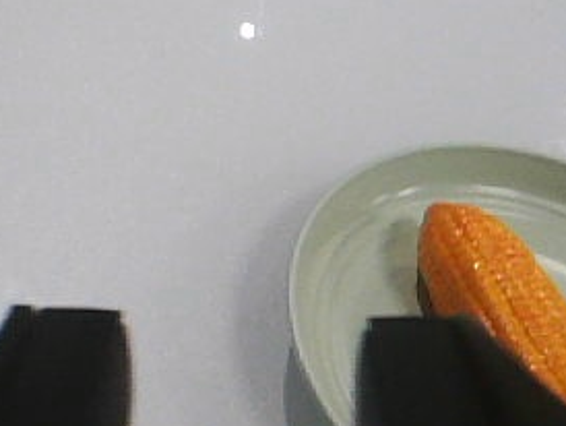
the spot at (255, 154) z-depth	0.464m
the spot at (93, 375) z-depth	0.099m
the spot at (310, 195) z-depth	0.452m
